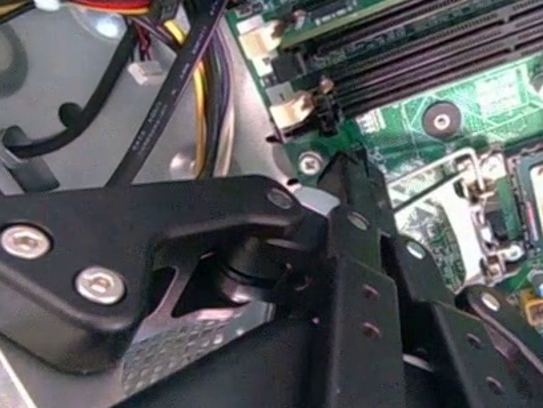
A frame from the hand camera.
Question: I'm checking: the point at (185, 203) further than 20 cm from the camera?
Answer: no

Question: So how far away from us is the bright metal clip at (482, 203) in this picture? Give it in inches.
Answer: 6.7 in

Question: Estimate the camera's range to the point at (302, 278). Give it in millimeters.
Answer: 112 mm

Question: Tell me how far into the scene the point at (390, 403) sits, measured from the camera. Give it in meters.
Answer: 0.069 m

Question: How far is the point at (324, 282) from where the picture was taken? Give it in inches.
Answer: 3.8 in

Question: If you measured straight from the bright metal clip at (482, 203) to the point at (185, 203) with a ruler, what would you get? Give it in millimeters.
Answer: 112 mm

